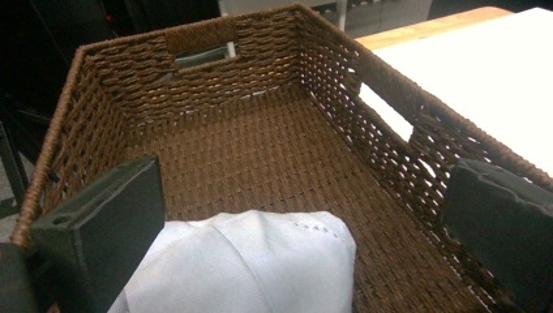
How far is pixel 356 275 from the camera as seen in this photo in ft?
0.739

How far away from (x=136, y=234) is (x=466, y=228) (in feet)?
0.300

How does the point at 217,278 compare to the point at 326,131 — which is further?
the point at 326,131

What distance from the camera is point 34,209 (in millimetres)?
156

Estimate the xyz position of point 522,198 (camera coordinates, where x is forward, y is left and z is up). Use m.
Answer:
(0.063, -0.056, -0.010)

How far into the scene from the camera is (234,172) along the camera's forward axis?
31.2 centimetres

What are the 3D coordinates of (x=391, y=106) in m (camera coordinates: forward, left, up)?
(0.234, -0.097, 0.042)

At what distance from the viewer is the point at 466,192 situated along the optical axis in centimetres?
7.8

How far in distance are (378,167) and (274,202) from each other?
11.1 cm

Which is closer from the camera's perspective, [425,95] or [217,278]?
[217,278]

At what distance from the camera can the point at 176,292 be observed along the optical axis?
139mm

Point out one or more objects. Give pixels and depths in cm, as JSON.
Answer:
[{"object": "cloth", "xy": [241, 270], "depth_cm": 14.5}]

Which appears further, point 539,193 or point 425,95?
point 425,95

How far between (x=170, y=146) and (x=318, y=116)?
192 mm

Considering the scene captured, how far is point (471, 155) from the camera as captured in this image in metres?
0.177

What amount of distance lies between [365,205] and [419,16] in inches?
95.15

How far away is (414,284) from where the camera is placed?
0.217 m

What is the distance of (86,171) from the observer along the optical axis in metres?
0.225
